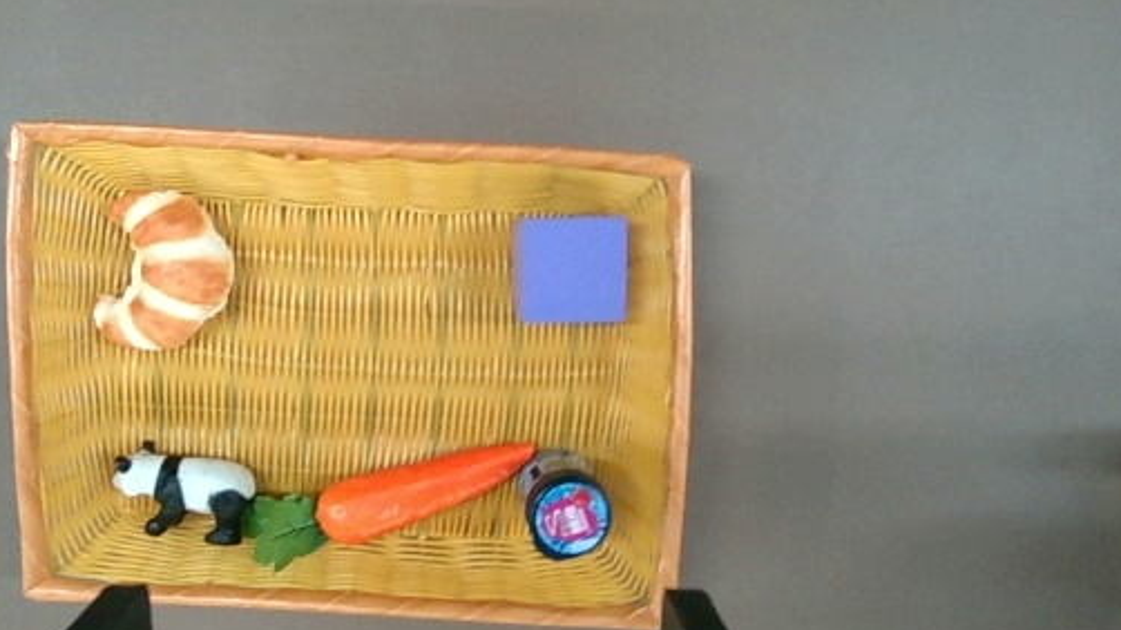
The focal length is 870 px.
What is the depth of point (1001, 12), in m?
0.556
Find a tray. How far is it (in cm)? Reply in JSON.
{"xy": [27, 349], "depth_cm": 50.9}
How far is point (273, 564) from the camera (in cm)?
53.2
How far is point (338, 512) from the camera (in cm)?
53.9
